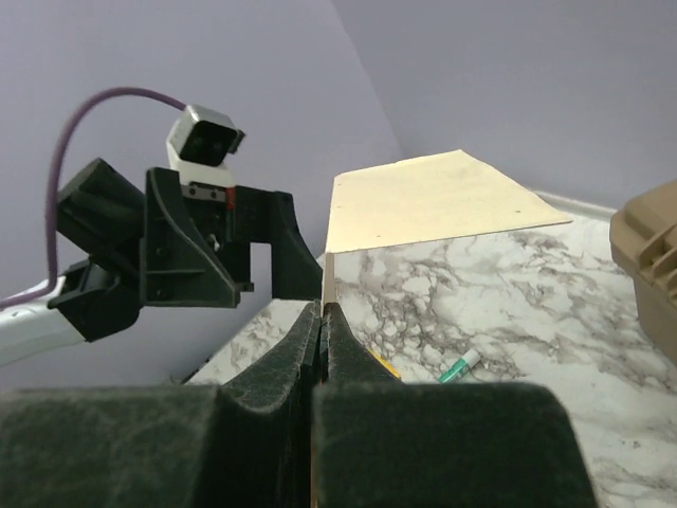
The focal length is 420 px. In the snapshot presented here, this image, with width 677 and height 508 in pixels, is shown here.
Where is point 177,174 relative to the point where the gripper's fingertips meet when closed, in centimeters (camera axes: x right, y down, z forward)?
(-11.7, -8.2, 16.0)

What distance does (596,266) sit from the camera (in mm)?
604

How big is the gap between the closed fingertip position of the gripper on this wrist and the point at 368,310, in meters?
0.614

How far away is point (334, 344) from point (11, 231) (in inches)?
30.02

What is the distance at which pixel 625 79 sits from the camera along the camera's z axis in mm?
512

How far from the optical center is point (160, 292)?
293 millimetres

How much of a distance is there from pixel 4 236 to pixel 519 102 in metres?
0.847

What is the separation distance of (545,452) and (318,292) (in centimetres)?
31.5

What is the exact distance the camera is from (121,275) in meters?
0.384

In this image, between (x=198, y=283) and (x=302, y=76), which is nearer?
(x=198, y=283)

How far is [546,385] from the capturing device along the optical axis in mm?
525

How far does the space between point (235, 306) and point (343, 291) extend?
0.564 meters

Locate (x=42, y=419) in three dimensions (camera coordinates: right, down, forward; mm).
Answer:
(-23, 13, 32)

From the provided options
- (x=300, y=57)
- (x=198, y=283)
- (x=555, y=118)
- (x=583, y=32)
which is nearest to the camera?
(x=198, y=283)

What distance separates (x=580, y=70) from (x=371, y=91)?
1.551 ft

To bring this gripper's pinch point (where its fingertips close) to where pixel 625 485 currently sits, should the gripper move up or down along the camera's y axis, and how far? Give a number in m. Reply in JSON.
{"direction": "down", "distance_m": 0.216}

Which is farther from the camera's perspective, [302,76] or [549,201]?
[302,76]

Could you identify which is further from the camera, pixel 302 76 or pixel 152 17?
pixel 302 76

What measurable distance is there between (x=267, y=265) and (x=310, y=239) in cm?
11.9

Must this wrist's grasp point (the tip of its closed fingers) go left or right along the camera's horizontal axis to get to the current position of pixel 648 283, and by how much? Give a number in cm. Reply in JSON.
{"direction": "right", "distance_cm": 28.6}

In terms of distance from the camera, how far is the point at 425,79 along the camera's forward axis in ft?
2.580

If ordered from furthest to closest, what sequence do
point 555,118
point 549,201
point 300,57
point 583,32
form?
point 300,57 > point 549,201 > point 555,118 > point 583,32

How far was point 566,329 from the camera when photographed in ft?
1.839

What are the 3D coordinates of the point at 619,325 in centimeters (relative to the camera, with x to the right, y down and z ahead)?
(36.0, 8.9, 53.2)

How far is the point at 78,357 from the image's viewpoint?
30.65 inches

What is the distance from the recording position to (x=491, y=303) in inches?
25.40

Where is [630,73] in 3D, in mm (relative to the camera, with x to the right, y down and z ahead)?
(354, -225, 502)
